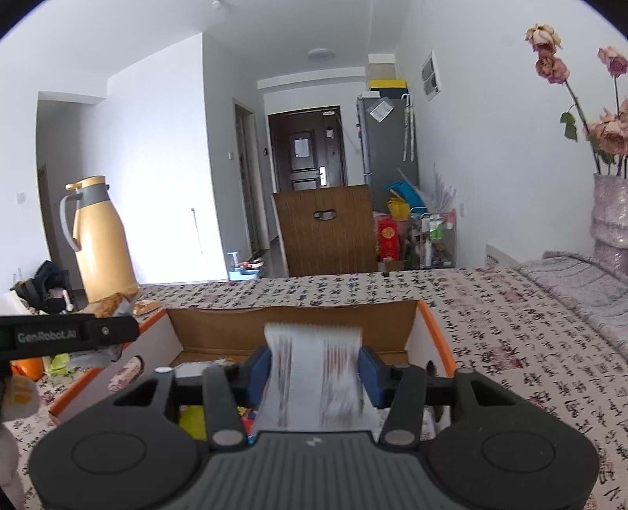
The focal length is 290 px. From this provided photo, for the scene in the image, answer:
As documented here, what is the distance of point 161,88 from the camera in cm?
218.6

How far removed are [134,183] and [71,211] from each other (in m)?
1.251

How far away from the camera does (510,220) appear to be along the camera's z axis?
42.53 inches

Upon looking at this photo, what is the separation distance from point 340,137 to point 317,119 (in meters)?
0.473

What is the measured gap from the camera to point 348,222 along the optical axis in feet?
3.777

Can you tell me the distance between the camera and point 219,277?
286.2 cm

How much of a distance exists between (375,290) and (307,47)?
3675mm

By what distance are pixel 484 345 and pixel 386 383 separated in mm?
305

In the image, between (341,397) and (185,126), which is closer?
(341,397)

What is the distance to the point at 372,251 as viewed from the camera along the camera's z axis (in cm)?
117.9

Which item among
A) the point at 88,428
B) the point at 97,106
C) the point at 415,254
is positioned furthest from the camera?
the point at 97,106

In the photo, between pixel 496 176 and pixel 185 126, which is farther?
pixel 185 126

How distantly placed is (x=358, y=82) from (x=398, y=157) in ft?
7.404

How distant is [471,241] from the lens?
1.583 m

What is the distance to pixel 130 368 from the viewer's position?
27.7 centimetres

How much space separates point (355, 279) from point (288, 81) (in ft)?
14.499

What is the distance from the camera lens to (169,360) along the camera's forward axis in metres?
0.349

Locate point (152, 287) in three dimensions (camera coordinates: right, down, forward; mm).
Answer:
(-428, 10, 689)

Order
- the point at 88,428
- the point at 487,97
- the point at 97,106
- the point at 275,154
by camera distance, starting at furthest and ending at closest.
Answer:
the point at 275,154 > the point at 97,106 > the point at 487,97 > the point at 88,428

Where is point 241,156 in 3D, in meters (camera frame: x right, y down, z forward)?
(-0.940, -1.641, 3.434)

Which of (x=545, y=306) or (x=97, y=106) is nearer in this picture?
(x=545, y=306)

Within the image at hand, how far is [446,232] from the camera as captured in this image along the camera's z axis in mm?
1876

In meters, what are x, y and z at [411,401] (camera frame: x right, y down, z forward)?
(0.026, 0.031, 0.070)
